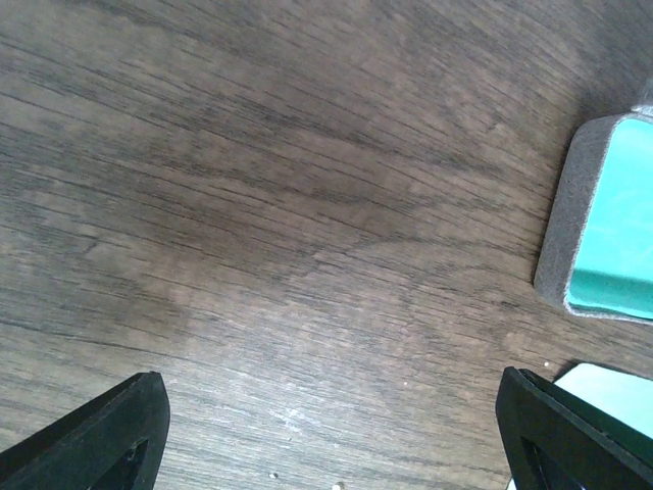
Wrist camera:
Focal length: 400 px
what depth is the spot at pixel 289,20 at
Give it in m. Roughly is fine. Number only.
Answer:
0.11
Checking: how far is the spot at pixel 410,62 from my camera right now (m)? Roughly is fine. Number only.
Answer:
0.12
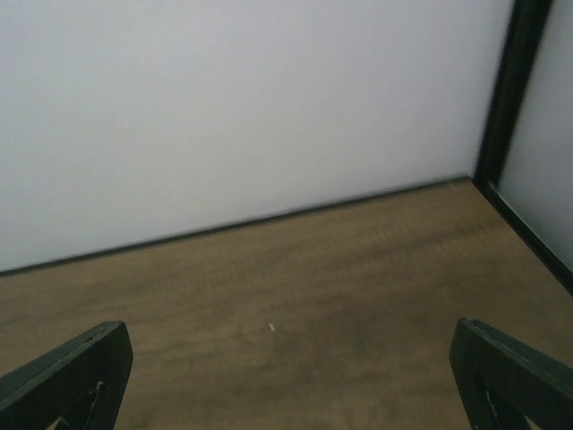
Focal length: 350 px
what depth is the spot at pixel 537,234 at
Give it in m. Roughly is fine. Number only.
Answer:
0.44
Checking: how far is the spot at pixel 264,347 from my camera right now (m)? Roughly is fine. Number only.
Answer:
0.36
